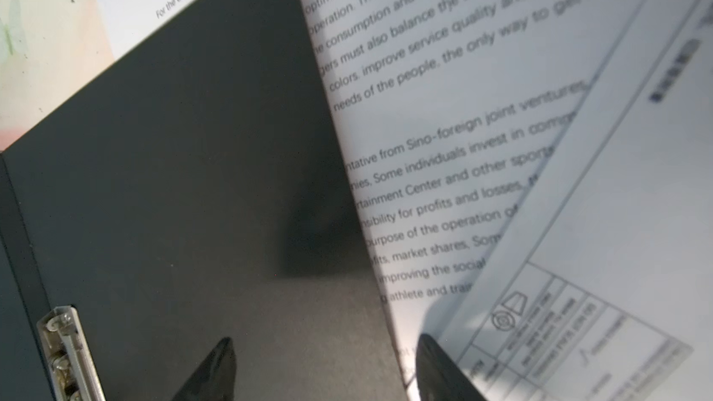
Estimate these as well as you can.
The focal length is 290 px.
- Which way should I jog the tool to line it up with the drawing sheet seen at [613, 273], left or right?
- Right
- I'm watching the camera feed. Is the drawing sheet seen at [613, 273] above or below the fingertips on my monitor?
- Above
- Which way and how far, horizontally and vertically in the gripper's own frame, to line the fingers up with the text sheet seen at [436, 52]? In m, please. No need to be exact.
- 0.04 metres right and 0.08 metres up
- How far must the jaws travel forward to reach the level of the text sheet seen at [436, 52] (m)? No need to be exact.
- 0.03 metres
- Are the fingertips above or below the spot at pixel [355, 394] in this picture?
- Above
